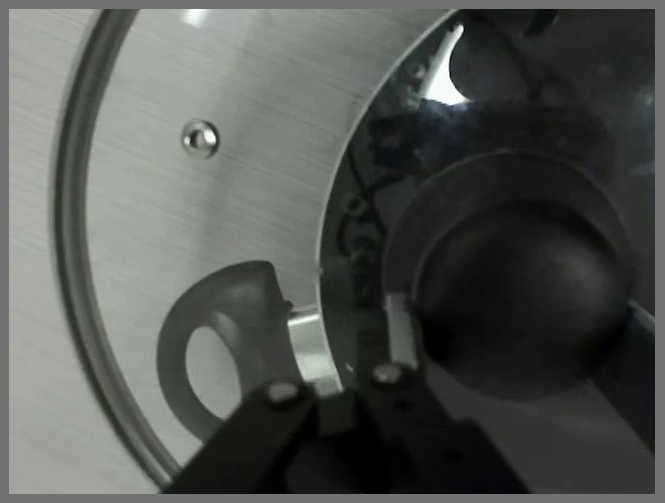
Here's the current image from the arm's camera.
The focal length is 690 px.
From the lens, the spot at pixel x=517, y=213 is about 6 inches away.
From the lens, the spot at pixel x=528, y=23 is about 8 inches away.
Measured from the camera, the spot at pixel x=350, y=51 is 14 inches away.
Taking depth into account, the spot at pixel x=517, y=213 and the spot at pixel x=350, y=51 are 9 inches apart.
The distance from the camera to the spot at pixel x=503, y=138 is 8 inches.
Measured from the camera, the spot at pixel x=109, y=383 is 8 inches away.
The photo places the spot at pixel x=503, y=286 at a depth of 6 inches.
